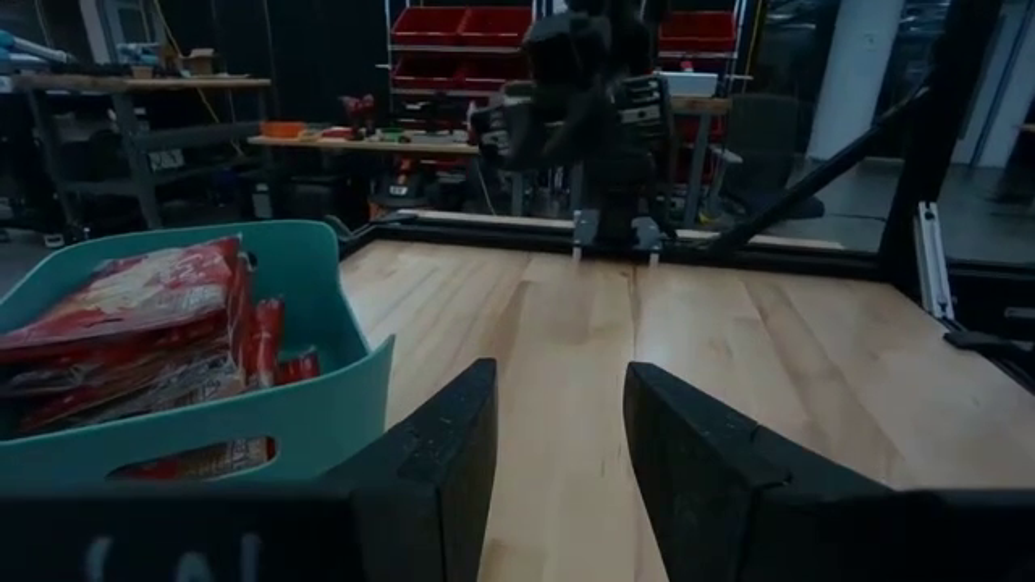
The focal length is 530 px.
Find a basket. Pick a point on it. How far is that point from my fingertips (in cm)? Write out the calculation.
Where the fingertips would meet: pixel (570, 387), depth ~ 11.0 cm
Basket: pixel (429, 31), depth ~ 352.2 cm
Forward = object depth - fingertip depth = 352.2 - 11.0 = 341.2 cm
Right of the fingertips ~ -63.5 cm
Down from the fingertips ~ -180.8 cm
Distance = sqrt(forward**2 + right**2 + down**2) = sqrt(341.2**2 + (-63.5)**2 + (-180.8)**2) = 391.3 cm
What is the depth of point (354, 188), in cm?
299.6
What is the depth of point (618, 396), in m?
0.43
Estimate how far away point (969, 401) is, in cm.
43.5
